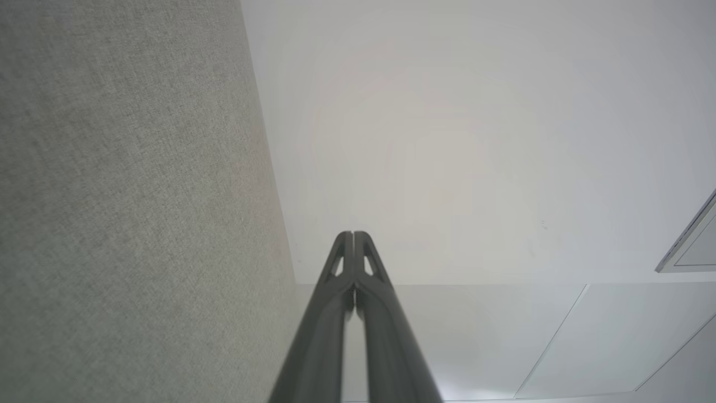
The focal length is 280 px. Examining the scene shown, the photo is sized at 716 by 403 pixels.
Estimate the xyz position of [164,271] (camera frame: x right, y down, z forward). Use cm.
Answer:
(-12.3, 5.1, 17.3)

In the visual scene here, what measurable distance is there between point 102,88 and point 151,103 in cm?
3.2

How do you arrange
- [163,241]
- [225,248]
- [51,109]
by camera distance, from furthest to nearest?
1. [225,248]
2. [163,241]
3. [51,109]

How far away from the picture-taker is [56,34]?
0.110 m

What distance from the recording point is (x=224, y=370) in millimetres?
239

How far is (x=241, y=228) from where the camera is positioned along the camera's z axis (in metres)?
0.278

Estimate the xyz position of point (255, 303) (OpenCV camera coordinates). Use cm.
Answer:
(-11.2, 12.6, 30.7)

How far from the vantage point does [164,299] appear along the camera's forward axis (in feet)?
0.566

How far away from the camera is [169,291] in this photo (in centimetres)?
17.8

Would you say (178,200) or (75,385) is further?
(178,200)

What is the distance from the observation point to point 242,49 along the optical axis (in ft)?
0.973

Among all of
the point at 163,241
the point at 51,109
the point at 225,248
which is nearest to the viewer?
the point at 51,109

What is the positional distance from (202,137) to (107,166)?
0.085 m

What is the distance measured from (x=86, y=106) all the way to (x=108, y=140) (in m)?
0.018

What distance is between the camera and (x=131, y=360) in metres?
0.149

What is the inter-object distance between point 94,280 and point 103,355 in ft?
0.134

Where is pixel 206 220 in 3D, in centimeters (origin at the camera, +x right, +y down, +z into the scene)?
(-11.9, 2.3, 21.8)

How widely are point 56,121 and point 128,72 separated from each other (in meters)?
0.050

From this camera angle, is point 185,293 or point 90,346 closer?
point 90,346

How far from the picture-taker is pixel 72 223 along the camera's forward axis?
0.119 m

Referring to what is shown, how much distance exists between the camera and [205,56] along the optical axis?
221 millimetres

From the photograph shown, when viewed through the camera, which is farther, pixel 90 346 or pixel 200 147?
pixel 200 147

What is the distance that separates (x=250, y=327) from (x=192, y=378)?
94 millimetres
